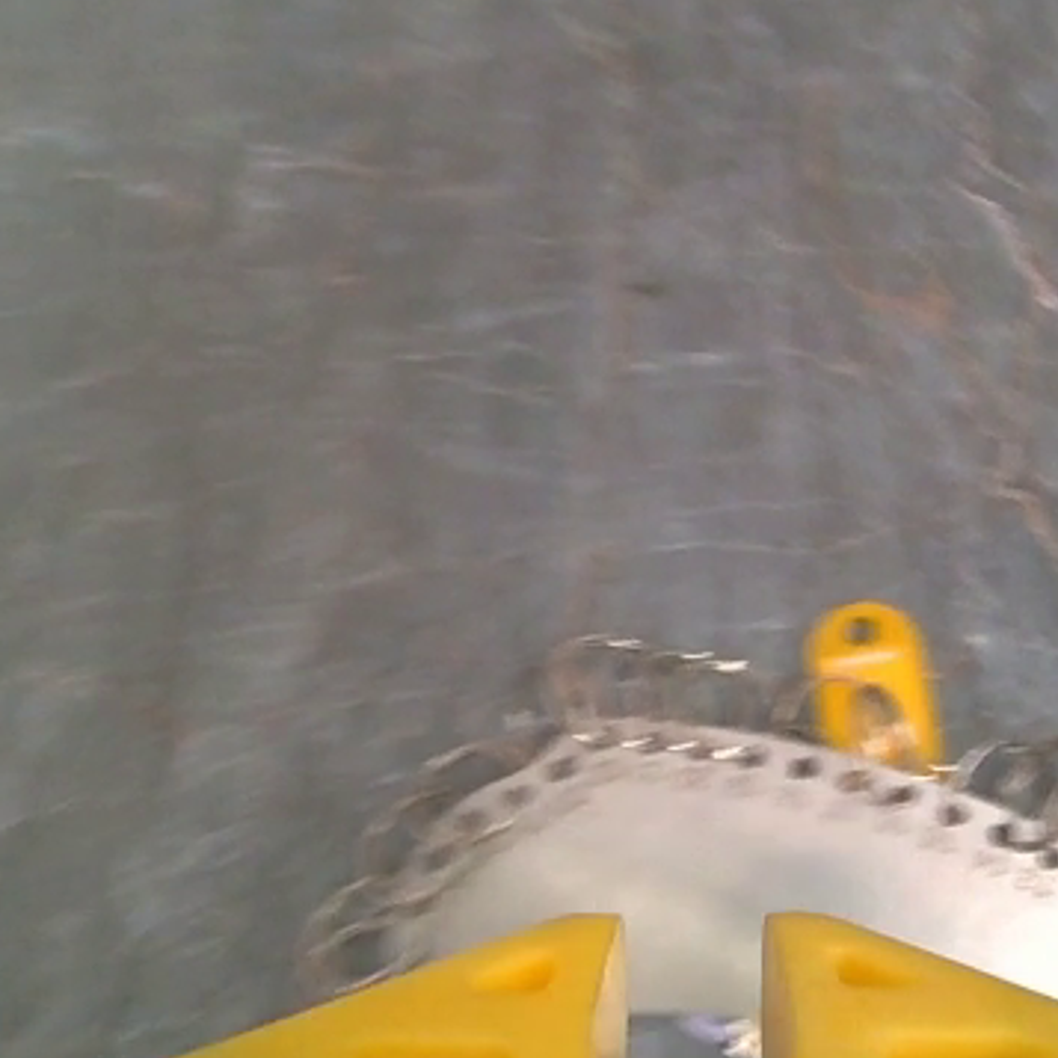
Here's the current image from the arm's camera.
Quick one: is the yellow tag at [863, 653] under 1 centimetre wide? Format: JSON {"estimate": false}
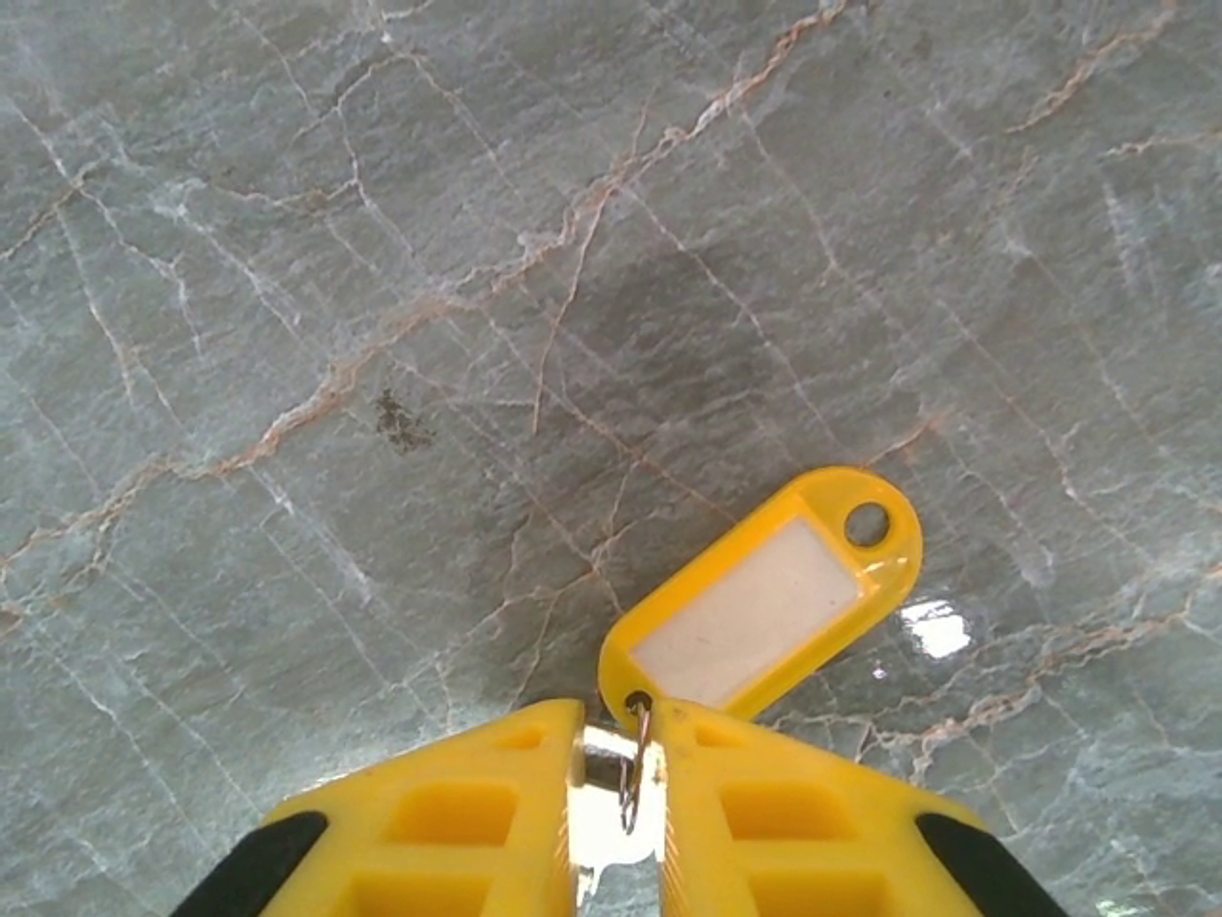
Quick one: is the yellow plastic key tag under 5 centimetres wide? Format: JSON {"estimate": true}
